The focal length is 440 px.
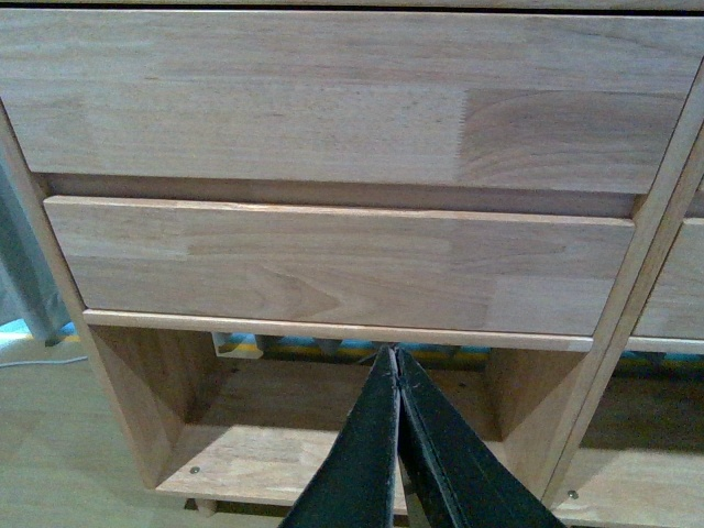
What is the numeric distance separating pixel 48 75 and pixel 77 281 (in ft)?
0.675

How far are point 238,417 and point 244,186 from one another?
0.539 metres

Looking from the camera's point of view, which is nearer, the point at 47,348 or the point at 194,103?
the point at 194,103

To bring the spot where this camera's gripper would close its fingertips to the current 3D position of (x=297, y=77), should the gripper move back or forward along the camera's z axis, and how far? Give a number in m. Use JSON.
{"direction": "forward", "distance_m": 0.227}

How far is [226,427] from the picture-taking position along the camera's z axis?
773 mm

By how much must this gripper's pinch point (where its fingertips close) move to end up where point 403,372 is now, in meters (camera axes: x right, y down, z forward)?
(0.001, -0.001, -0.014)

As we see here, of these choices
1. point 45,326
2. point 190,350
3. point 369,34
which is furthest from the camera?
point 45,326

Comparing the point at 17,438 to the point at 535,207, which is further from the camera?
the point at 17,438

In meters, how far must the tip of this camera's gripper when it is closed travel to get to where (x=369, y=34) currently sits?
0.281

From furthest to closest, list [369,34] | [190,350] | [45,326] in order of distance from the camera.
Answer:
[45,326] → [190,350] → [369,34]

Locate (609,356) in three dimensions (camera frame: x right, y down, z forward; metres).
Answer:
(0.276, 0.093, 0.465)

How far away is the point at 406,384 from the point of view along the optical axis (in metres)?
0.084

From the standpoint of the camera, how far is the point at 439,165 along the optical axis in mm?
359

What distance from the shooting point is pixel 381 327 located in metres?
0.460

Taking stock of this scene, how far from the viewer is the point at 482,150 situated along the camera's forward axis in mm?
349

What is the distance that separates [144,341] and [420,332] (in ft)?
1.294

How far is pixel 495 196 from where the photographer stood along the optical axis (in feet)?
1.239

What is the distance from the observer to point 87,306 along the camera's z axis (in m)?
0.475

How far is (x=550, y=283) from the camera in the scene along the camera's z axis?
0.416 meters

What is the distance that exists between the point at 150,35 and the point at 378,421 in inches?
13.87

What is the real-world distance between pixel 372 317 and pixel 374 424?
38.0cm

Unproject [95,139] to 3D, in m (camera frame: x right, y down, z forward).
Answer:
(-0.217, -0.111, 0.368)

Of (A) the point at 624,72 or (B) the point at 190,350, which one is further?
(B) the point at 190,350

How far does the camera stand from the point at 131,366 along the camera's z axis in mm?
584

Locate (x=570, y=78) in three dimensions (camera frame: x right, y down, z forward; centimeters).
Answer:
(15.9, -13.9, 31.5)

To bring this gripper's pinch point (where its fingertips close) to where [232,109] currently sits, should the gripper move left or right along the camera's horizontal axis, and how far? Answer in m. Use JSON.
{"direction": "left", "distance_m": 0.103}

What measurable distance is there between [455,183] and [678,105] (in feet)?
0.550
